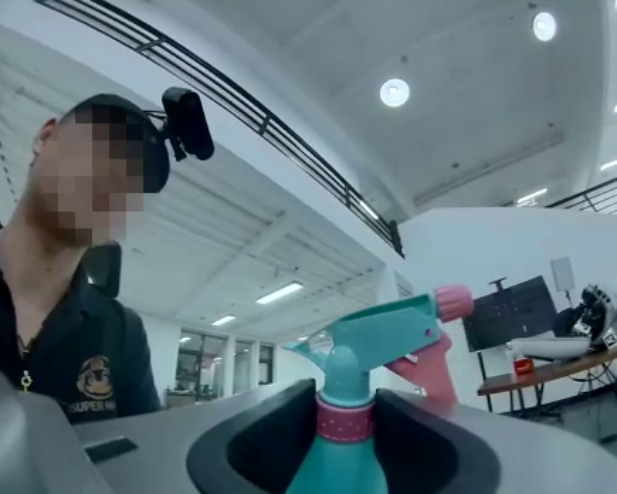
[request] Which is the far one, the spot at 477,128 or the pink collar located at 343,416?
[reply] the spot at 477,128
[request] What distance separates the spot at 431,203 from the camera? In metres, please.
[reply] 5.06 meters
[request] What is the depth value of the spot at 224,295? In metres, please.
[reply] 4.24 meters
[request] Say which is more distant from the camera: the spot at 359,456 or the spot at 491,158.
[reply] the spot at 491,158
[request] In three-dimensional space, how far apart are the pink collar located at 343,416 and the spot at 224,295? In metres, please.
[reply] 4.59 meters
[request] Who is nearer to the camera, the spot at 366,125 or the spot at 474,381?
[reply] the spot at 474,381
[request] What's the 3D distance the spot at 366,125 to the spot at 431,203? In metres, please.
[reply] 2.69 meters
[request] need distance the spot at 359,456 to the spot at 477,128
In metres, please.
[reply] 5.52 meters
